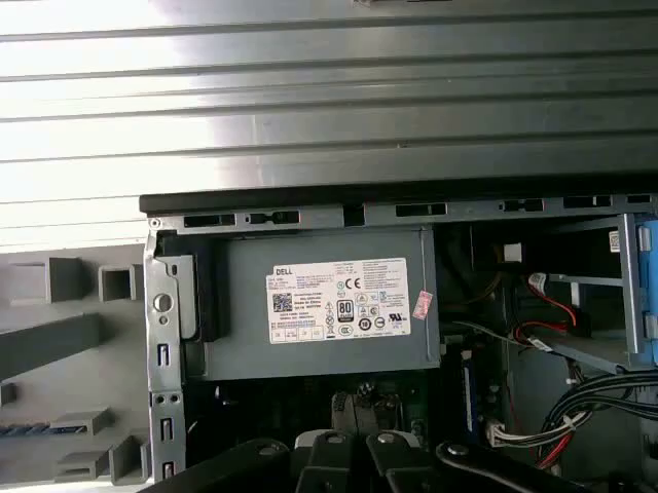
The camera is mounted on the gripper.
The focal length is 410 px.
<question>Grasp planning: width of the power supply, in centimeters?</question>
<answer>10.6 centimeters</answer>
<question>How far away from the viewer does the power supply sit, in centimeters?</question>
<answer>22.3 centimeters</answer>
